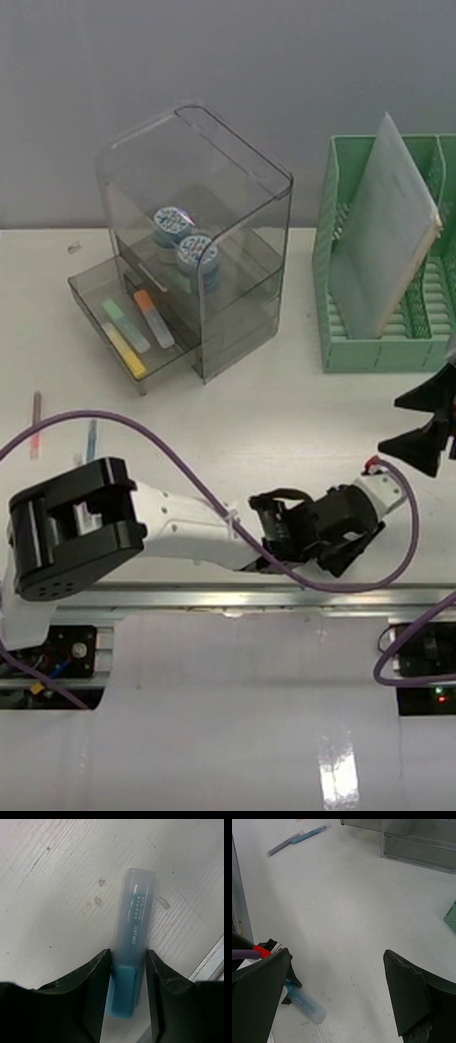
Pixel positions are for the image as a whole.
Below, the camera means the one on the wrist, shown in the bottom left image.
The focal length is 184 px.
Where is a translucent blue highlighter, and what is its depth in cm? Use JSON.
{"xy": [136, 921], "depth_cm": 14.1}
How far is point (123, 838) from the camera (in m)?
0.14
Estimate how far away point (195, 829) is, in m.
0.14
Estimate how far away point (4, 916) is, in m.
0.14
